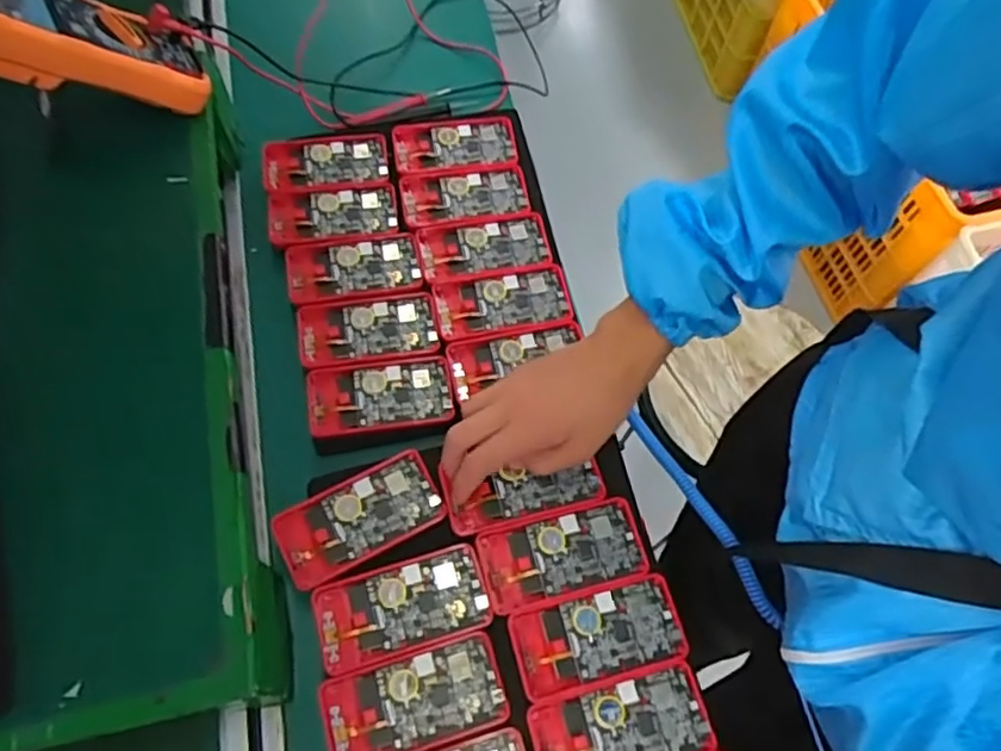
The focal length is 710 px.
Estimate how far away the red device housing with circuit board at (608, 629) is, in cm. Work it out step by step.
Opposite edges: (515, 659), (677, 611)
Real span ≈ 12.3 cm
Apparent span = √((677 - 515)² + (659 - 611)²) = 169 px
Distance = focal length · real span / apparent span = 710 · 12.3 / 169 = 51.7 cm
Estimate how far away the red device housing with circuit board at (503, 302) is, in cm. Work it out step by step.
Opposite edges: (437, 315), (568, 290)
Real span ≈ 12.4 cm
Apparent span = √((568 - 437)² + (315 - 290)²) = 133 px
Distance = focal length · real span / apparent span = 710 · 12.4 / 133 = 66.2 cm
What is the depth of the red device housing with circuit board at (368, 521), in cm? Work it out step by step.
Opposite edges: (282, 558), (433, 480)
Real span ≈ 13.0 cm
Apparent span = √((433 - 282)² + (558 - 480)²) = 170 px
Distance = focal length · real span / apparent span = 710 · 13.0 / 170 = 54.3 cm
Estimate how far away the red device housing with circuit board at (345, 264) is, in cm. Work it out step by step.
Opposite edges: (286, 277), (420, 260)
Real span ≈ 12.7 cm
Apparent span = √((420 - 286)² + (277 - 260)²) = 135 px
Distance = focal length · real span / apparent span = 710 · 12.7 / 135 = 66.8 cm
